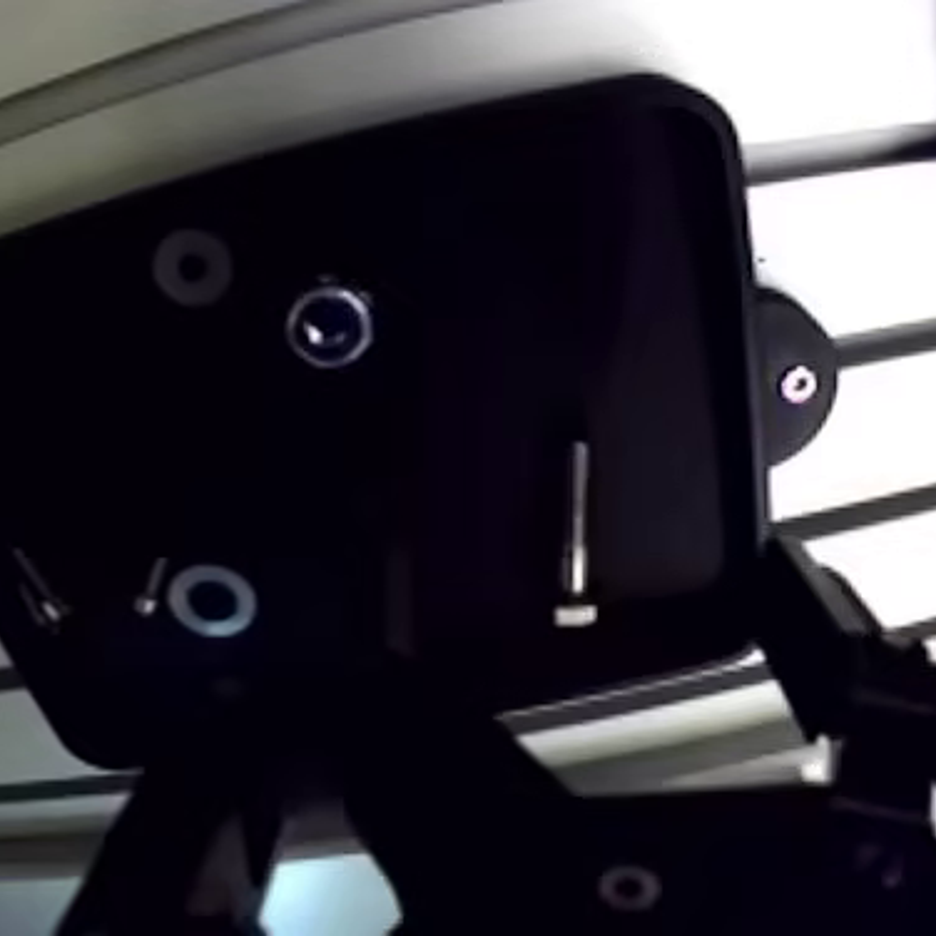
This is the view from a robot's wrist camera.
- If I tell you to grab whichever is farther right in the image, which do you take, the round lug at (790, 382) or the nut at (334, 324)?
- the round lug
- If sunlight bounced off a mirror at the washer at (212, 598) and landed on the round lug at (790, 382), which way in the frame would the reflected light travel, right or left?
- right
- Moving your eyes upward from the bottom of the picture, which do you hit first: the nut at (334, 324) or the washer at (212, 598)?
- the washer
